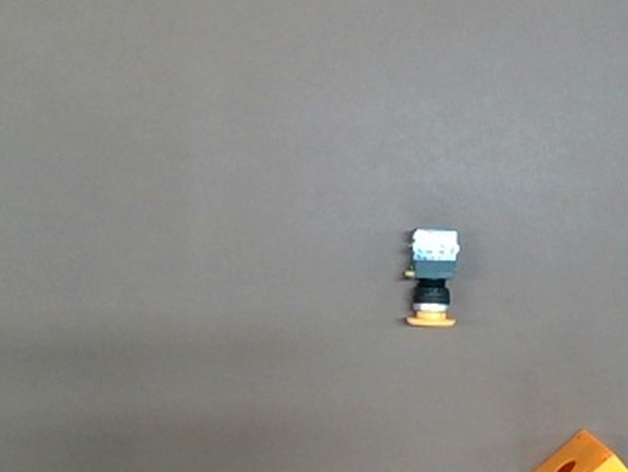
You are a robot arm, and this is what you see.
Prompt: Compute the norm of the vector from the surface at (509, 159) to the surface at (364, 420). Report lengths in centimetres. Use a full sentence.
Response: A string stretched from the surface at (509, 159) to the surface at (364, 420) would measure 24.6 centimetres.

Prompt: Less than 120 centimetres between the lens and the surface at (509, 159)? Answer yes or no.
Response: Yes.

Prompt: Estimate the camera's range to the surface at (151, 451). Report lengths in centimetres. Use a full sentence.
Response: The camera is separated from the surface at (151, 451) by 63.2 centimetres.

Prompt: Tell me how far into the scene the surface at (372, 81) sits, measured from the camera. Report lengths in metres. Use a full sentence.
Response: The camera sees the surface at (372, 81) at a depth of 0.618 metres.

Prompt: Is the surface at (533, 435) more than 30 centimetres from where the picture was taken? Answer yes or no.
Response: Yes.

